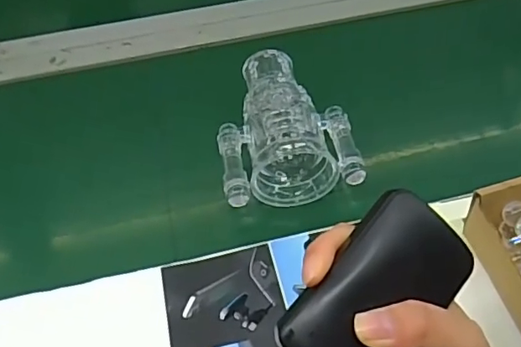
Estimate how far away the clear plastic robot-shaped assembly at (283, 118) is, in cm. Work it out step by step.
Opposite edges: (283, 51), (283, 207)
True size ≈ 15.9 cm
Size in pixels = 207 - 51 = 156 px
Focal length ≈ 540 px
Depth = focal length × true size / size in pixels = 540 × 15.9 / 156 = 55.0 cm
